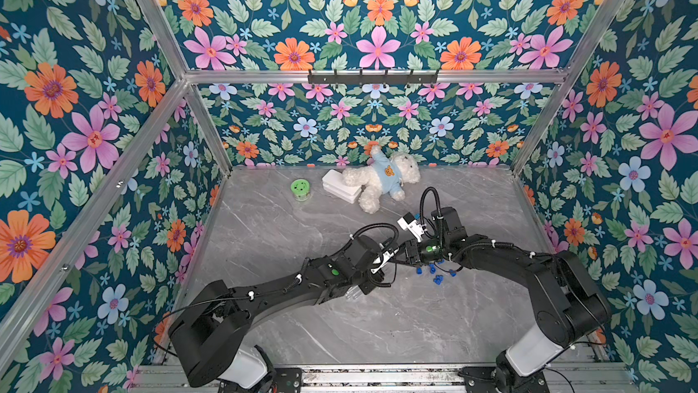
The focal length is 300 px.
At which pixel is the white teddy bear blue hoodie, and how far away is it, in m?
(388, 174), 1.095 m
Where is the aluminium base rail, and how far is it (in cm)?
(151, 383), 77.1 cm
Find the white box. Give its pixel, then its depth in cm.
(333, 183), 111.8 cm
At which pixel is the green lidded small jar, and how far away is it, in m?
(301, 189), 1.102 m
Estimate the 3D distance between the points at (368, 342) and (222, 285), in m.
0.50
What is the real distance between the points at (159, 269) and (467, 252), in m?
0.85
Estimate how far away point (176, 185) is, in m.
0.96
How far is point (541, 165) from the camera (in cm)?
111.8
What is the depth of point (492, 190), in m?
1.16
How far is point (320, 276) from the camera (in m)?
0.59
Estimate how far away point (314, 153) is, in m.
1.22
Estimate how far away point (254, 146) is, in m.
1.18
